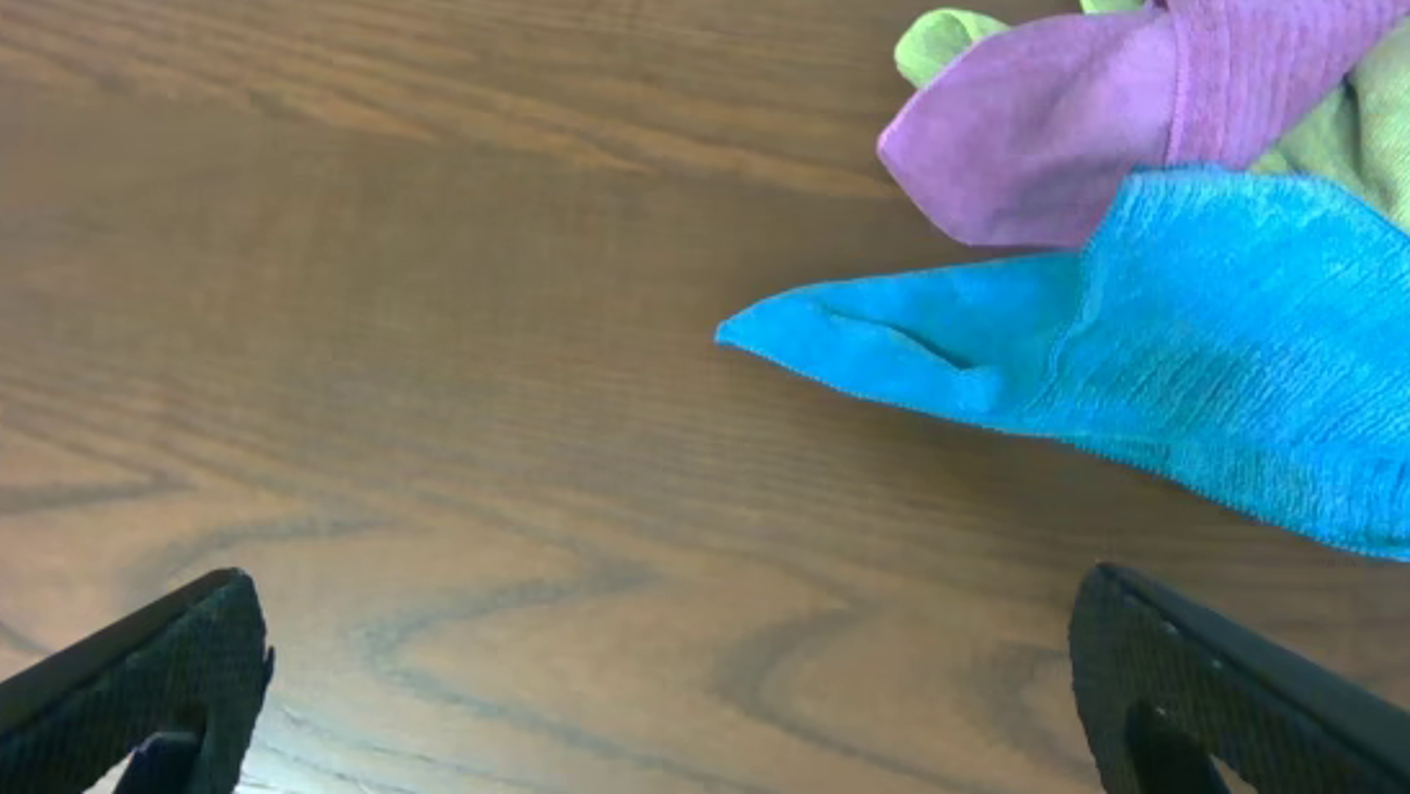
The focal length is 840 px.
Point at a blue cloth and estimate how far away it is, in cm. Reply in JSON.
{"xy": [1243, 346], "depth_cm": 33.5}
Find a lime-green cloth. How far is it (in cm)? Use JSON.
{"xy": [1393, 137], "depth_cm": 33.0}
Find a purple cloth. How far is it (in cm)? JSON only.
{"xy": [1089, 96], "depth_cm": 34.5}
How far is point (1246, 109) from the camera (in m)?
0.342
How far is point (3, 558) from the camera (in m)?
0.331
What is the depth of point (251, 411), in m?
0.352
